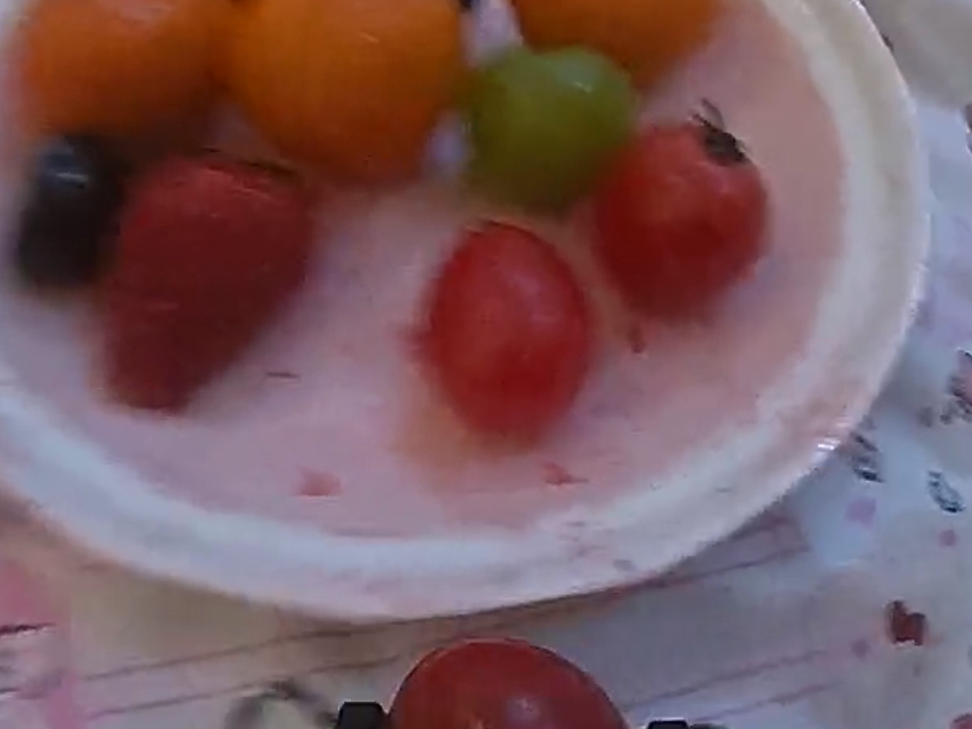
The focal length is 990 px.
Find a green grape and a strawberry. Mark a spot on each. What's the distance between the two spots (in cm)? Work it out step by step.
Green grape: at (545, 112), depth ≈ 16.3 cm
Strawberry: at (215, 236), depth ≈ 14.4 cm
Difference in the image plane ≈ 5.8 cm
Depth difference = 16.3 − 14.4 = 1.9 cm
Total distance = √(difference in the image plane² + depth difference²) = √(5.8² + 1.9²) = 6.1 cm
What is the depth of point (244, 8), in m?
0.153
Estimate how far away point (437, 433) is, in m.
0.159
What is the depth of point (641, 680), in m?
0.150
